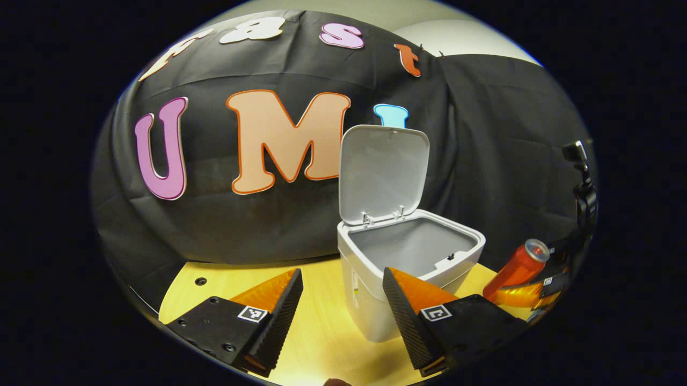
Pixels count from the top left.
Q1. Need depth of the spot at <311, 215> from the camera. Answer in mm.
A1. 496 millimeters or so.

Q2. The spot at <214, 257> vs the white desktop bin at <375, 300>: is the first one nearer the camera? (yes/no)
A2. No.

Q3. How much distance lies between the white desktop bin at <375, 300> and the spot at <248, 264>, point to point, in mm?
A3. Roughly 525 millimeters in a straight line.

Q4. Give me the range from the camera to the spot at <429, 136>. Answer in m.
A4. Looks like 0.602 meters.

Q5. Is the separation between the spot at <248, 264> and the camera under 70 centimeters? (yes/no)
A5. Yes.

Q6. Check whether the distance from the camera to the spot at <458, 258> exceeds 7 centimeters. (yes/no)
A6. Yes.

